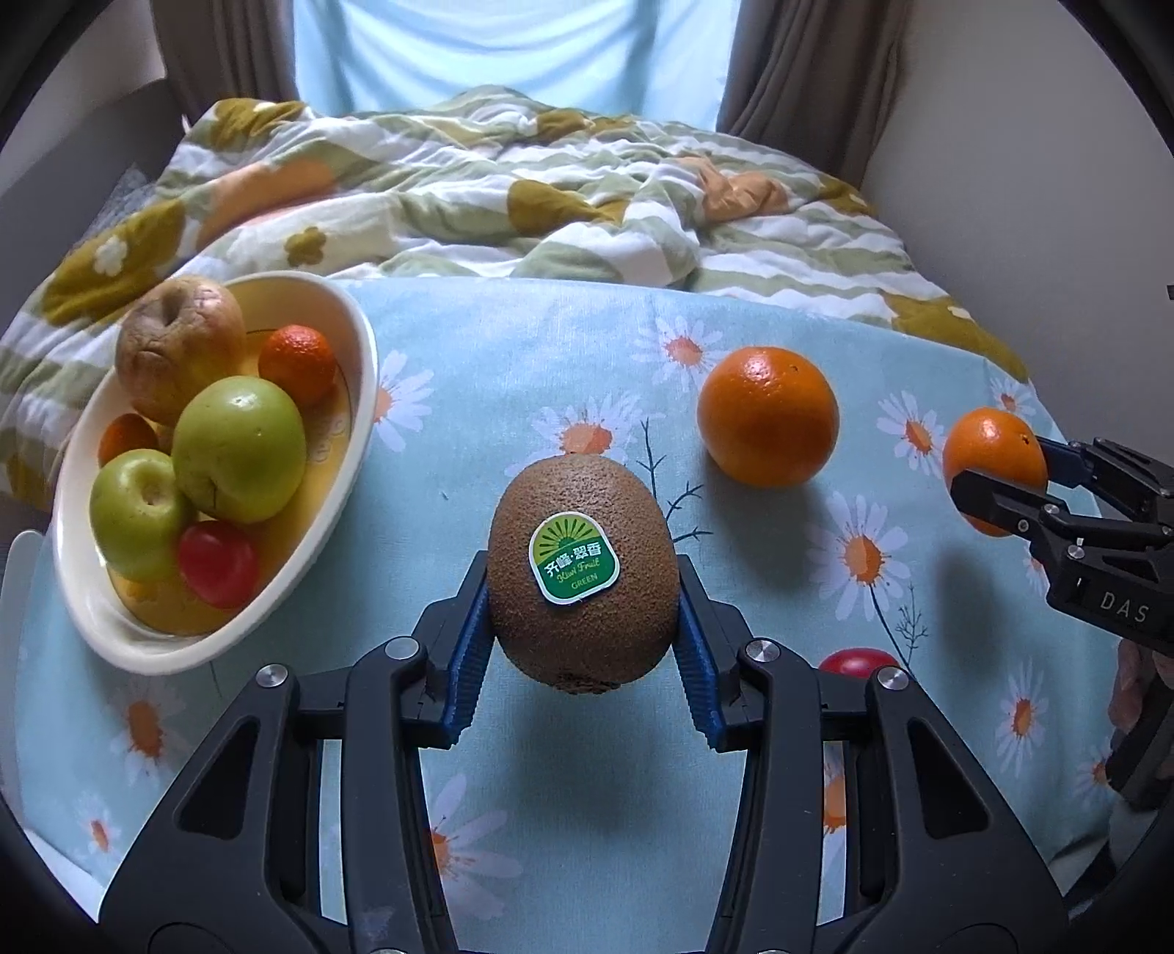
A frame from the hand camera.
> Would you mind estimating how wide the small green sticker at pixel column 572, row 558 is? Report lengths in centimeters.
1.8 centimeters.
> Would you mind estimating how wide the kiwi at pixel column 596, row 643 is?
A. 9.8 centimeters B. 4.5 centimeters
B.
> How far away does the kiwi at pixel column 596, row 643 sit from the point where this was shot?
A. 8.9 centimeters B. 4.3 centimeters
A.
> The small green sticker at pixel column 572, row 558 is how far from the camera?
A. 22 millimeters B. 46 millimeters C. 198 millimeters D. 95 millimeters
D.
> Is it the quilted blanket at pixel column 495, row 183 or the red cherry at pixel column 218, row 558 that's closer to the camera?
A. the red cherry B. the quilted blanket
A.
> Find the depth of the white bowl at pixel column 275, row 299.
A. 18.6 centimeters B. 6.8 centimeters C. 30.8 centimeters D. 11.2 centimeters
A.
